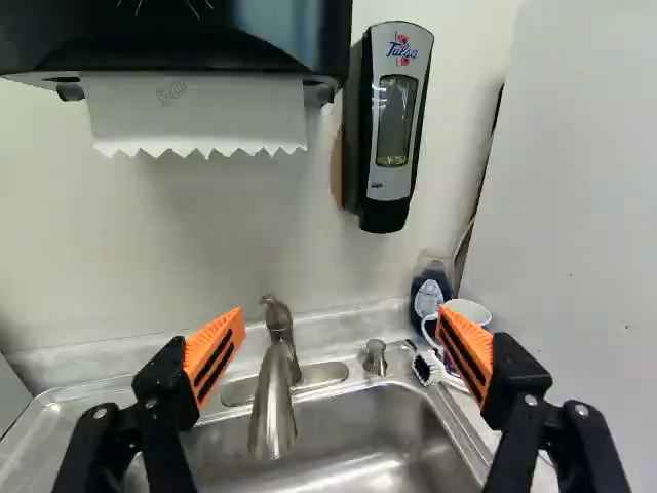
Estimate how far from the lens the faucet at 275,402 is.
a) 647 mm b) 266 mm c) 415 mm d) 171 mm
b
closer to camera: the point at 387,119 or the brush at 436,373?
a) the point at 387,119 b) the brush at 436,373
a
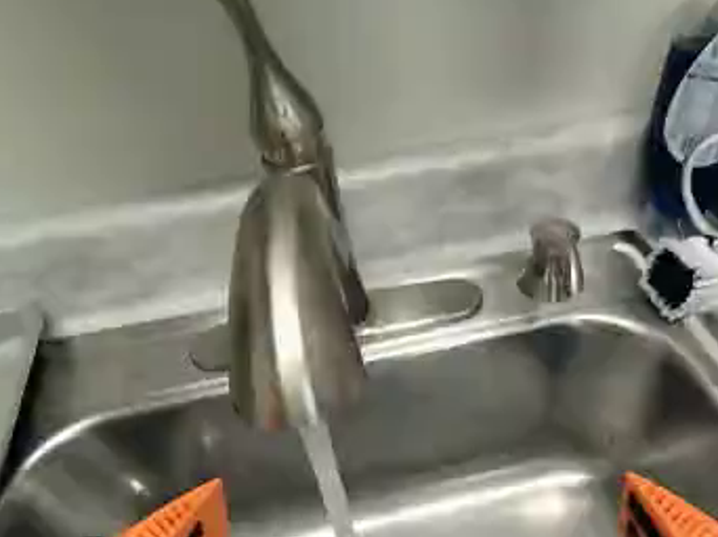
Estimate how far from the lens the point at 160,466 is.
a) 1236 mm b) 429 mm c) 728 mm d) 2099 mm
b
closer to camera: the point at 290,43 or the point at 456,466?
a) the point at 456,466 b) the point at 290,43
b
